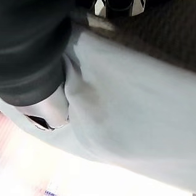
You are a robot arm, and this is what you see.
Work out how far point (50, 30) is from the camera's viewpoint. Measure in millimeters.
I'd say 87 mm.
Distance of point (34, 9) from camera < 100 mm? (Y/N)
Y
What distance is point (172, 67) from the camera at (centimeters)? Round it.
Estimated at 10 cm.
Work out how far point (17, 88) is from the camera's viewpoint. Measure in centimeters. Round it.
It's roughly 11 cm from the lens.
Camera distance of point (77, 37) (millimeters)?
I'd estimate 101 mm.
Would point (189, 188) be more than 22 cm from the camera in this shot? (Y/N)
N
